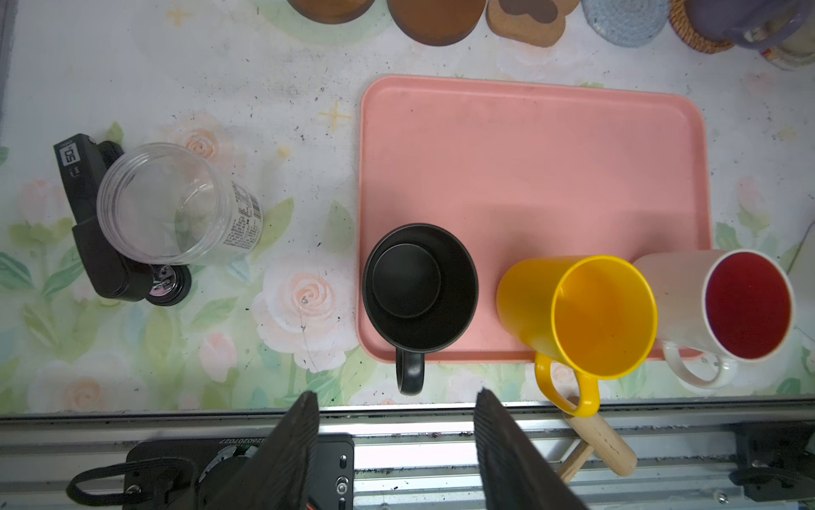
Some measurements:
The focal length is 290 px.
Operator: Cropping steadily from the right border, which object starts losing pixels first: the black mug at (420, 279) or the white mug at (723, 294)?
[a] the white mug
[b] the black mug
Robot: [a] the white mug
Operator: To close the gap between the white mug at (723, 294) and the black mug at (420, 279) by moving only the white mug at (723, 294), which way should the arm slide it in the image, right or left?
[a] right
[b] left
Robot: [b] left
